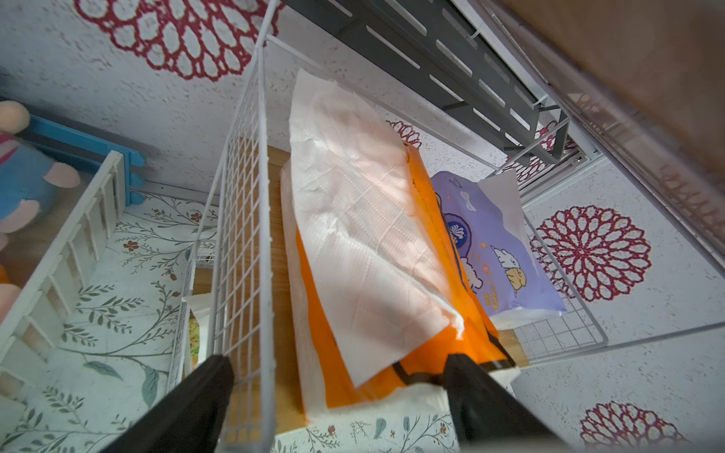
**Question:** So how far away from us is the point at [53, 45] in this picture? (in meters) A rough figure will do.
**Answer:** roughly 0.27 meters

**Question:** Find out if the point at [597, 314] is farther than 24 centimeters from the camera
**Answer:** yes

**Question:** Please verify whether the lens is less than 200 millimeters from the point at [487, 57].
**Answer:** no

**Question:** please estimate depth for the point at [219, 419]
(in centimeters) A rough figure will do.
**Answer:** roughly 8 centimeters

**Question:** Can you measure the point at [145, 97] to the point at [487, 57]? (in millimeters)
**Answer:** roughly 438 millimeters

